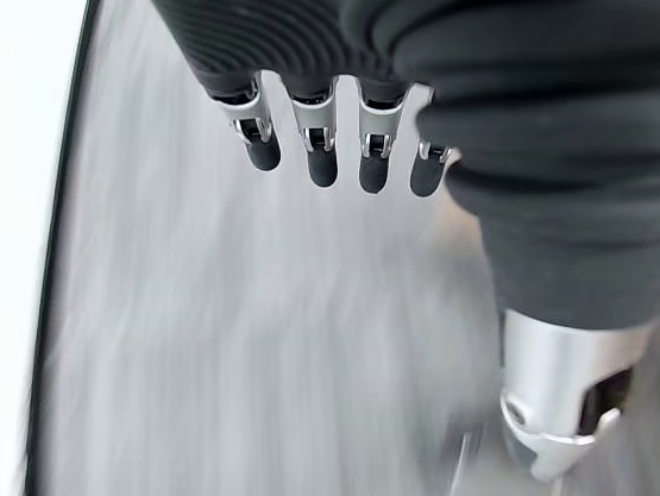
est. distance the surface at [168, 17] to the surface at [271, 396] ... 61.0 cm.
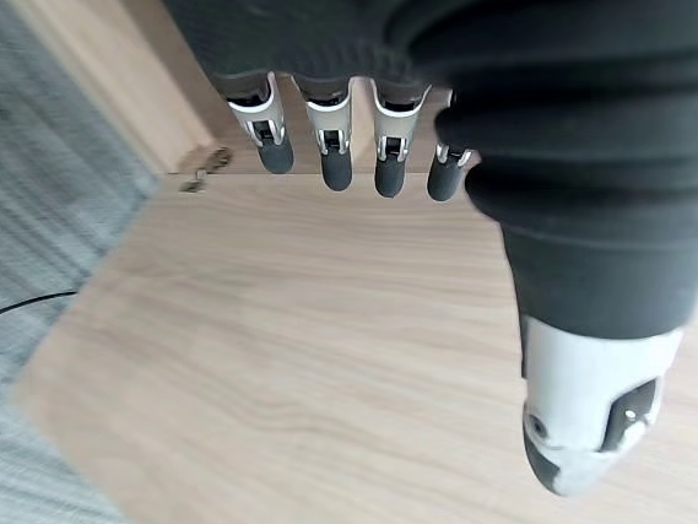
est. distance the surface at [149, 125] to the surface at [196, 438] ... 52.6 cm.
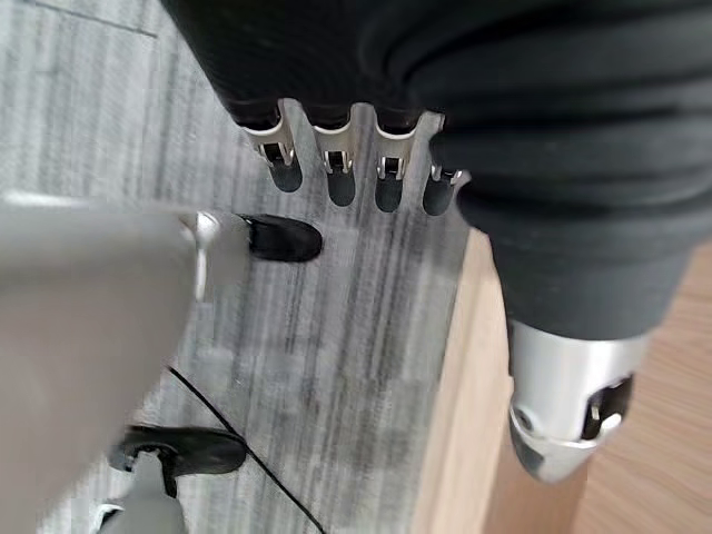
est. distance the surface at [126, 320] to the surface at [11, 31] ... 54.3 cm.
